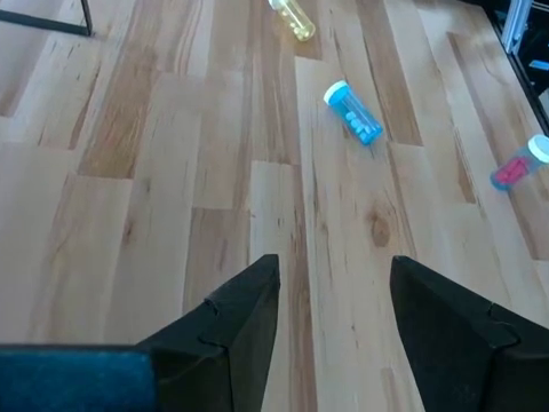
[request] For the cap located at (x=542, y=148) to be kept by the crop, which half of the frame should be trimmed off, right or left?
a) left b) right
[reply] a
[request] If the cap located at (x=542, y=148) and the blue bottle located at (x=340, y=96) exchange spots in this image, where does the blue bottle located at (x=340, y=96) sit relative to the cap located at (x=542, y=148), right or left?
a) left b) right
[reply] b
